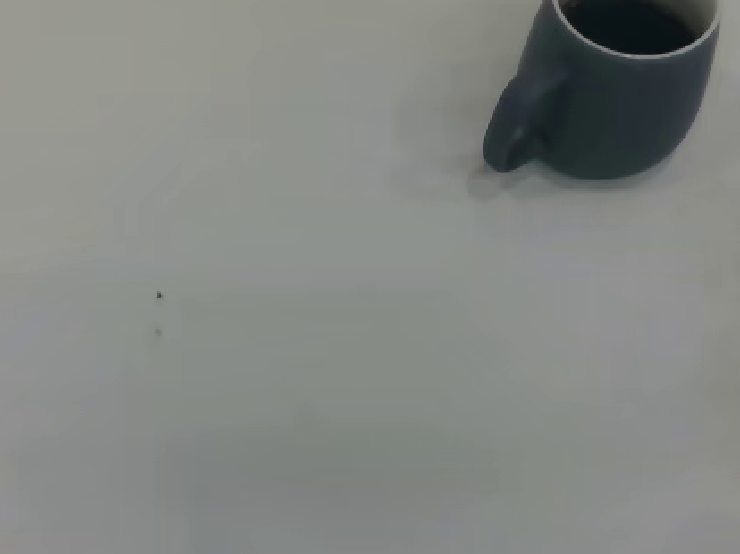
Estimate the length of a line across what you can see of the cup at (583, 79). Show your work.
Real size ≈ 9.3 cm
Edges: (512, 79), (708, 79)
Apparent size = 708 - 512 = 196 px
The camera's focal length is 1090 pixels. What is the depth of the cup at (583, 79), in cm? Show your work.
Depth = focal length × real size / apparent size = 1090 × 9.3 / 196 = 51.7 cm
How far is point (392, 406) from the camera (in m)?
0.53
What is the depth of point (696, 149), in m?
0.59
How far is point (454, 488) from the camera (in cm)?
50.8
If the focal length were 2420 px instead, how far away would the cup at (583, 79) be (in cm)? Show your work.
Depth = focal length × real size / apparent size = 2420 × 9.3 / 196 = 114.8 cm
